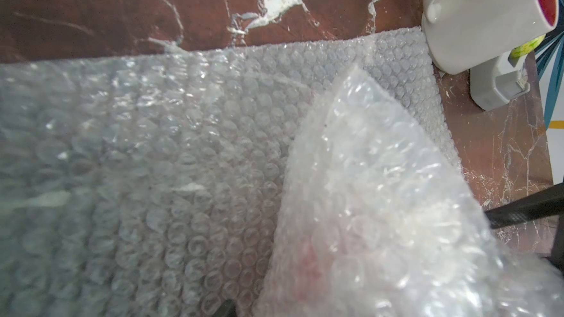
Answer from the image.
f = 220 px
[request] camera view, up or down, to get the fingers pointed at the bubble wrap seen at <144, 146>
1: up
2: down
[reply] 1
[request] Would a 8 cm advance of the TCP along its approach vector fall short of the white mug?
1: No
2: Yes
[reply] 2
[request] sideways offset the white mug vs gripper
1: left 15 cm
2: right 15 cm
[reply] 2
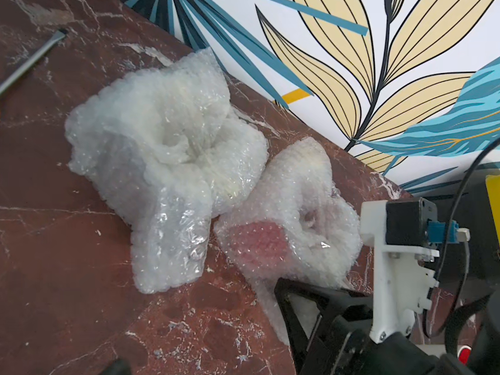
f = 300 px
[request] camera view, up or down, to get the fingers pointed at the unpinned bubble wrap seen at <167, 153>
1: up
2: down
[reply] 1
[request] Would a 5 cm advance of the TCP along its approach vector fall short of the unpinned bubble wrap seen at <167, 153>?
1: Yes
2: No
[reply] 1
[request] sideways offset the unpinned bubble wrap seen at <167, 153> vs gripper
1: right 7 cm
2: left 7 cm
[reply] 2
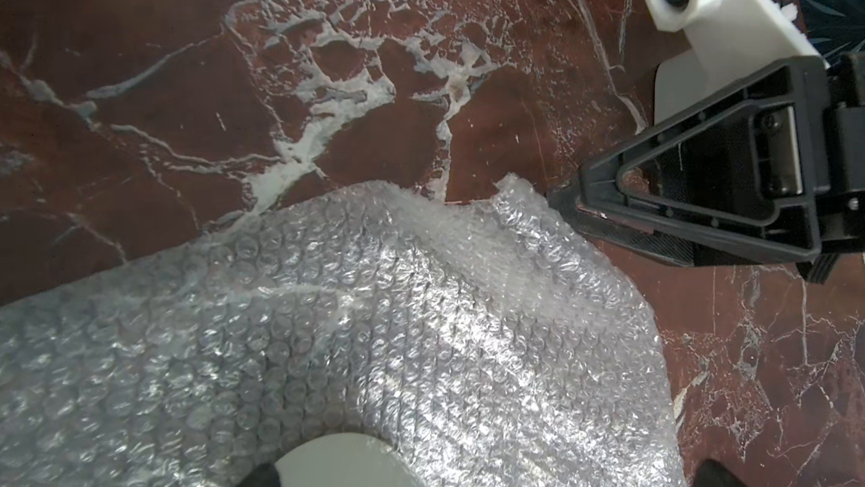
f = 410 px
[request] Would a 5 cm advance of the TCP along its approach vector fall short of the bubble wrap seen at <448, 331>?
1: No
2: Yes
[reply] 2
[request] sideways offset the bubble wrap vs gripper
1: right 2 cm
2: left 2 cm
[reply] 2
